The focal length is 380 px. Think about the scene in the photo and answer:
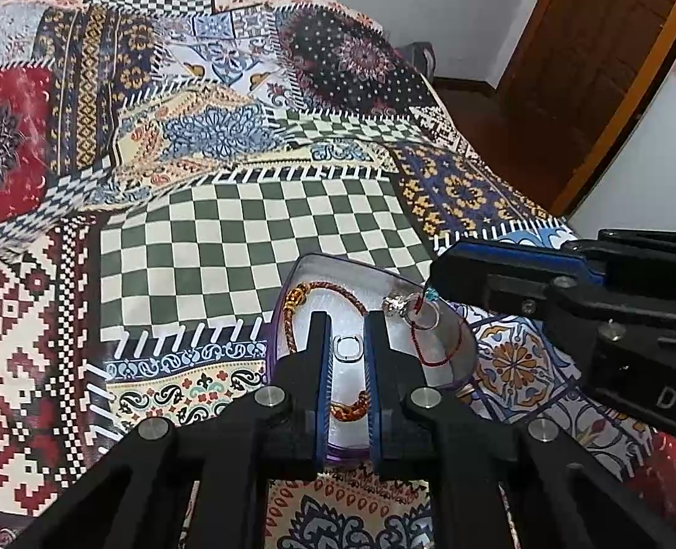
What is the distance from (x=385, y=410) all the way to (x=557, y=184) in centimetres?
187.0

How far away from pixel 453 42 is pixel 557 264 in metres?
1.940

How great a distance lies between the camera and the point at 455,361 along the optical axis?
0.565ft

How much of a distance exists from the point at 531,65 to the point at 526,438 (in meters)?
2.122

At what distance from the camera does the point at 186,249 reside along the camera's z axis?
19.6 cm

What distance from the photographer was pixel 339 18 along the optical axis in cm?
56.0

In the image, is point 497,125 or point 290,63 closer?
point 290,63

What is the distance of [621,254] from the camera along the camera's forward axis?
0.112 m

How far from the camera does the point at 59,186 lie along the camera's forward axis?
0.318 metres

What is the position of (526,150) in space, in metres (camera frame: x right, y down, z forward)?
(0.993, -0.630, 1.738)

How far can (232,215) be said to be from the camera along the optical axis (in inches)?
8.60

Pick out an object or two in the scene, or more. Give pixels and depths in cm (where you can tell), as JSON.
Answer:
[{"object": "clear purple-rimmed dish", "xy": [288, 318]}, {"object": "patchwork bedspread", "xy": [251, 226], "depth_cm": 22.2}, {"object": "thin red cord", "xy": [439, 359]}, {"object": "braided red-and-gold bracelet", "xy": [316, 291]}, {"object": "silver ring", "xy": [399, 304]}, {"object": "blue bead", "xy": [431, 295]}]

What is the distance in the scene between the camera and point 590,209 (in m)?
1.056

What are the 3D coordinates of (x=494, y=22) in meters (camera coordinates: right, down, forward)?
(0.820, -1.298, 1.542)

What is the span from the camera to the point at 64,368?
0.148 meters

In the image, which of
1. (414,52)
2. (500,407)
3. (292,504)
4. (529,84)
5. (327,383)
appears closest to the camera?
(327,383)

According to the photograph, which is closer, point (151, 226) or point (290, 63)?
point (151, 226)

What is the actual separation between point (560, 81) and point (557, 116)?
0.602ft
